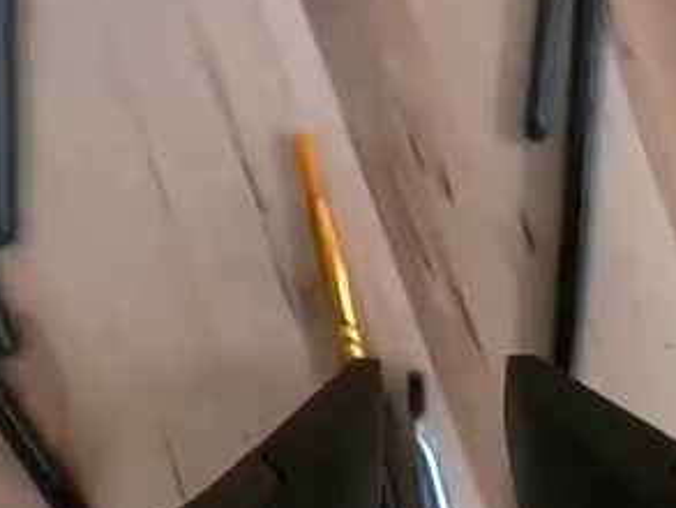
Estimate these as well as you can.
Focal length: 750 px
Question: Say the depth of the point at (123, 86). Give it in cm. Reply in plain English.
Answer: From where the picture was taken, the point at (123, 86) is about 12.1 centimeters away.

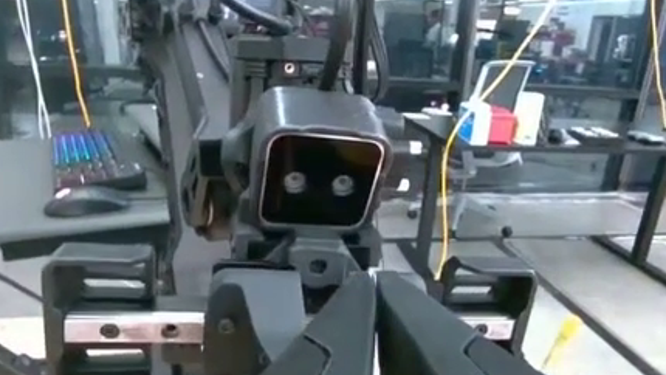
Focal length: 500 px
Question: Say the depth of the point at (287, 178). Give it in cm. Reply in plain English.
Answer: From where the picture was taken, the point at (287, 178) is about 18.6 centimeters away.

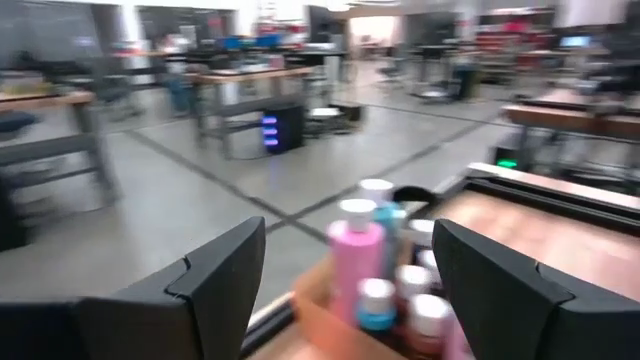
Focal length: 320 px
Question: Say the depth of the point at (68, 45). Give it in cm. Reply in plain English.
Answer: From where the picture was taken, the point at (68, 45) is about 397.0 centimeters away.

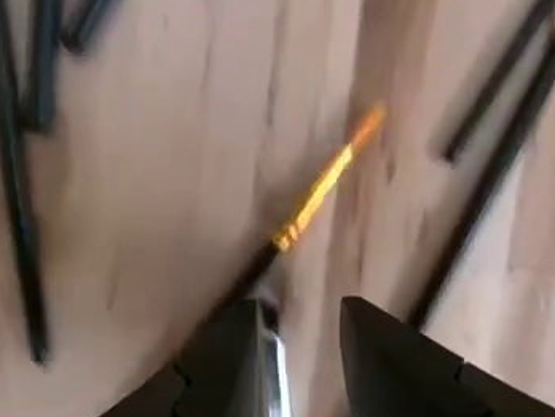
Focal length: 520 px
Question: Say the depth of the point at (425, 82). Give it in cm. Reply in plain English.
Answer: From where the picture was taken, the point at (425, 82) is about 11.7 centimeters away.

